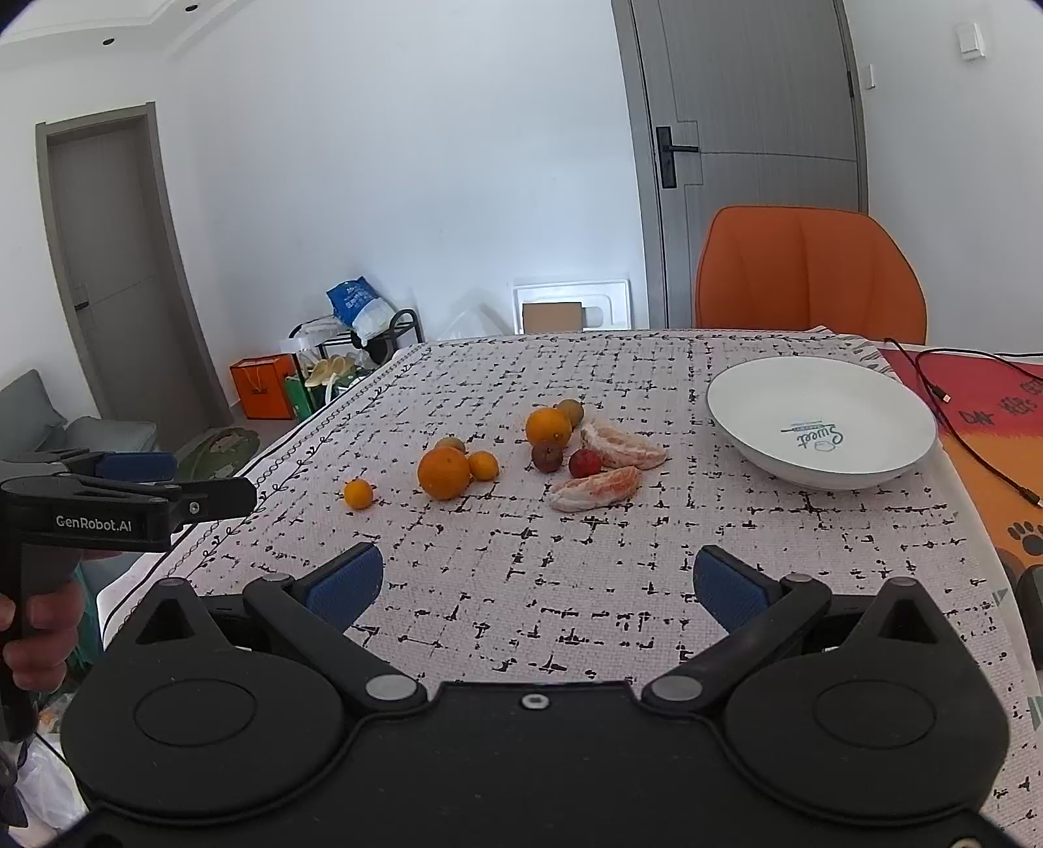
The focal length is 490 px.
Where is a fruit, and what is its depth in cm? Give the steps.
Position in the image: (443, 472)
Edge pixels: (438, 447), (448, 499)
Apparent size = sqrt((448 - 438)**2 + (499 - 447)**2) = 53 px
Physical size ~ 4.1 cm
Depth = focal length * physical size / apparent size = 490 * 4.1 / 53 = 37.9 cm
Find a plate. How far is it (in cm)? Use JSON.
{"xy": [816, 422], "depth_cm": 39.1}
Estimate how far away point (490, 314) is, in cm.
204.1
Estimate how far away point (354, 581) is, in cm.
11.1
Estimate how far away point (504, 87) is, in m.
1.544
